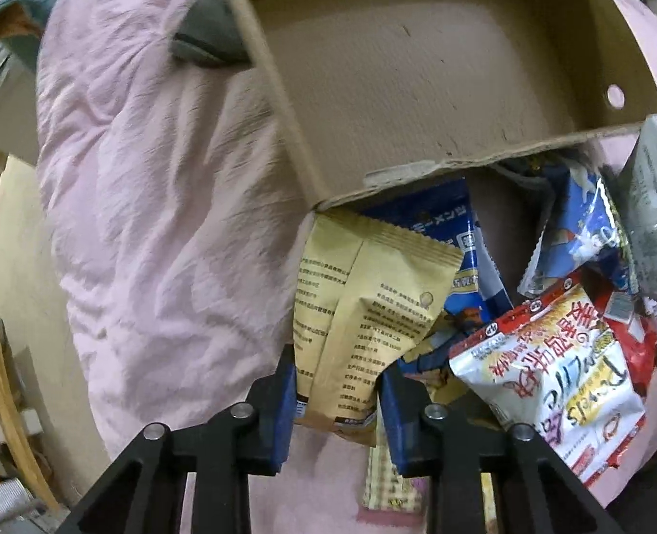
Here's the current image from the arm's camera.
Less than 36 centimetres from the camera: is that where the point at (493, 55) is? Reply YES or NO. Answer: YES.
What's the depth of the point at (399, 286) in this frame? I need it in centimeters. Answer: 10.2 centimetres.
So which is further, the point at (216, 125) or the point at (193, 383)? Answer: The point at (216, 125).
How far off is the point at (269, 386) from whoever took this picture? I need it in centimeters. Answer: 8.9 centimetres.
